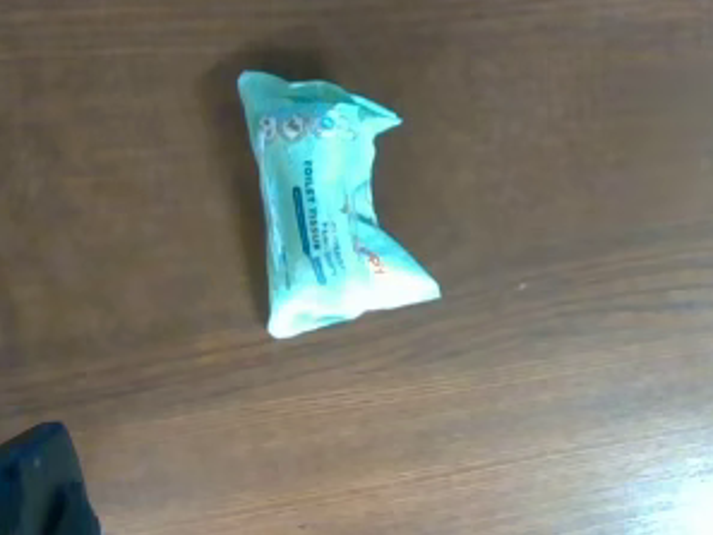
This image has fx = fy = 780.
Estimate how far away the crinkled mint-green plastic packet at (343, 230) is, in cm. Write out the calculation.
Physical span ≈ 11.2 cm
Endpoints: (324, 82), (355, 317)
Span in pixels = √((355 - 324)² + (317 - 82)²) = 237 px
Depth = focal length × physical span / span in pixels = 780 × 11.2 / 237 = 36.9 cm
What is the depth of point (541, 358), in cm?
42.1
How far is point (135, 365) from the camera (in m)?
0.378
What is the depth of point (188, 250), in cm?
38.2
